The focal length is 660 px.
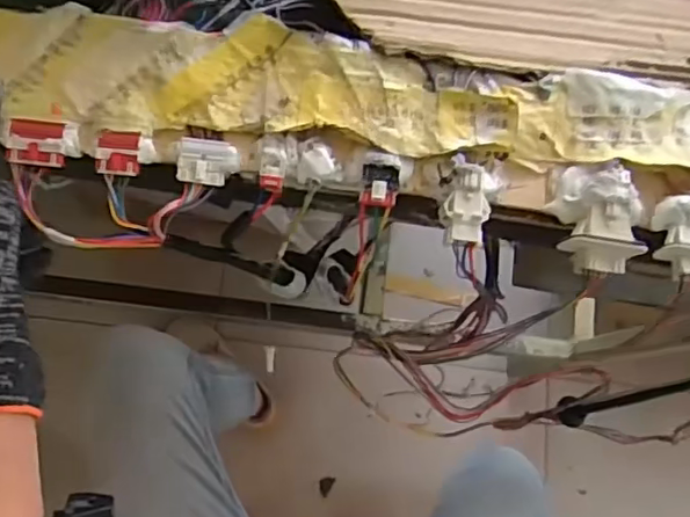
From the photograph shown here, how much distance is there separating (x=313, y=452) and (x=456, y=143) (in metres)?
0.794

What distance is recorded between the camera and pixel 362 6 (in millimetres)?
424

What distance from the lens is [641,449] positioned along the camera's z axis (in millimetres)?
1024

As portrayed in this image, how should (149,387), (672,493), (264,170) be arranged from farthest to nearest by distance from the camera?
(672,493) > (149,387) > (264,170)

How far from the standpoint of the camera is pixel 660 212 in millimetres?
423

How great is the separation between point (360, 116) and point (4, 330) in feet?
0.766

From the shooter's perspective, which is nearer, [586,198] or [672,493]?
[586,198]

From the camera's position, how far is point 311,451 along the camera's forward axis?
42.66 inches

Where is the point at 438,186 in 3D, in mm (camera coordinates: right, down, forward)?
(52, -40, 403)

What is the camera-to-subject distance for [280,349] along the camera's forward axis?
1070 millimetres

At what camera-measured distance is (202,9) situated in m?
0.427

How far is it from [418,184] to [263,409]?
697 mm

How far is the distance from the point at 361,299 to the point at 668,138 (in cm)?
57.9

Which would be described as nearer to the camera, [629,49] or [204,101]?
[204,101]

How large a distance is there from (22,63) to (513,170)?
296mm

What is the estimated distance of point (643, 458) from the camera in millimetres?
1026

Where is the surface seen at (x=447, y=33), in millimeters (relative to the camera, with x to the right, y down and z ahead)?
(58, -132, 427)

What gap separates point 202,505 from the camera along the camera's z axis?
1.889 feet

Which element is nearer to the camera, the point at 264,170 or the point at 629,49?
the point at 264,170

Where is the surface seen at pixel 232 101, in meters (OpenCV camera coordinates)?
(-0.069, -0.090, 0.399)

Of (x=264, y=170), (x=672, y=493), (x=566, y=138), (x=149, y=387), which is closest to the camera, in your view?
(x=264, y=170)

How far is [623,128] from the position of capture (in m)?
0.429

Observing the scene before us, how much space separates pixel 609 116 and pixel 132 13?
29.2cm
